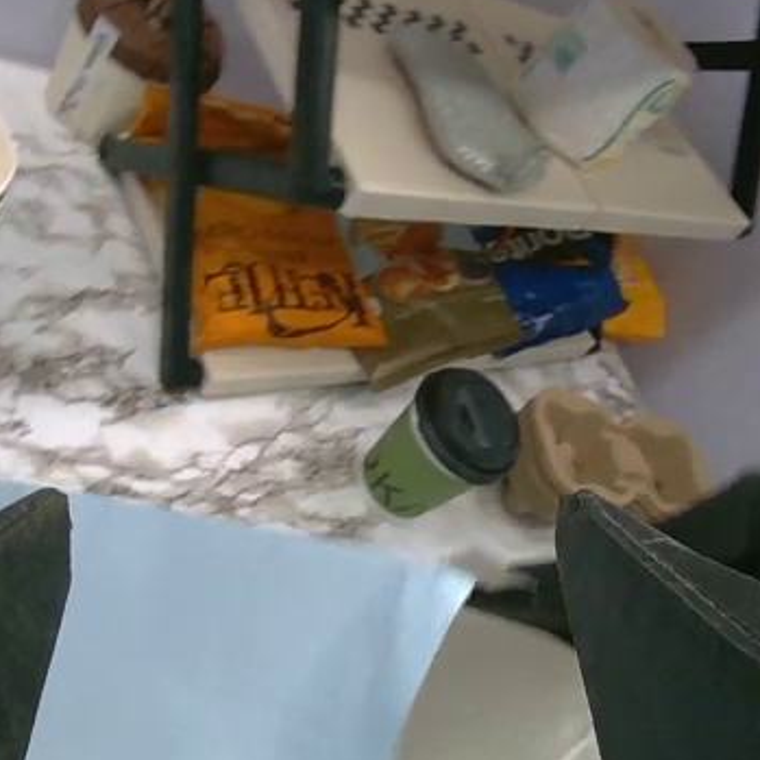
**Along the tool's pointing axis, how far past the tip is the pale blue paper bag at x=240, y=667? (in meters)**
About 0.024 meters.

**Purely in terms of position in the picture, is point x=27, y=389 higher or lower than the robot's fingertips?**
Point x=27, y=389 is higher in the picture.

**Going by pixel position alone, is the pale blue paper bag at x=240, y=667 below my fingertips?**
Yes.

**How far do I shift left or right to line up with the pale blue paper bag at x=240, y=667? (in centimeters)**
2.7 centimeters left, approximately.

